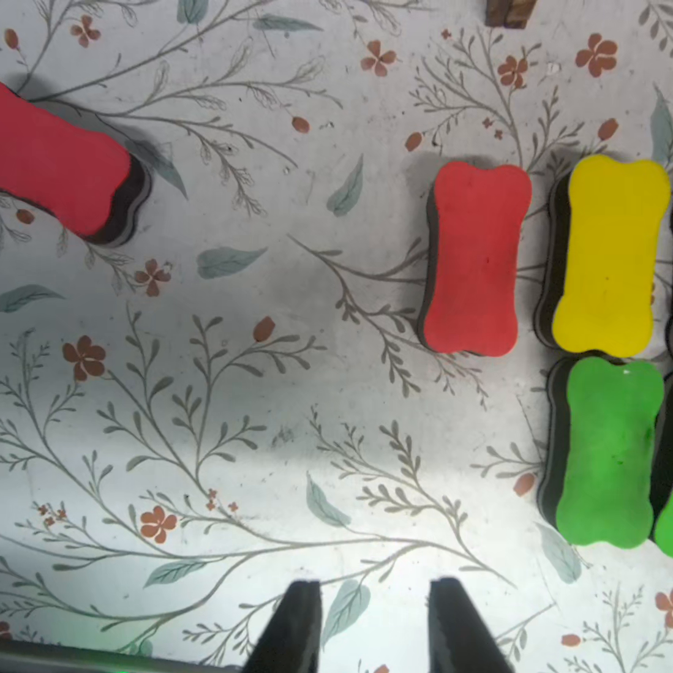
Set the gripper width for the red eraser at pixel column 481, row 200: how wide is it? Use a full sentence.
Answer: The span of the red eraser at pixel column 481, row 200 from edge to edge is 3.3 cm.
Tell me how far into the scene the red eraser at pixel column 481, row 200 sits, measured from the camera. Use a full sentence.
Answer: In this image, the depth of the red eraser at pixel column 481, row 200 is roughly 15.7 cm.
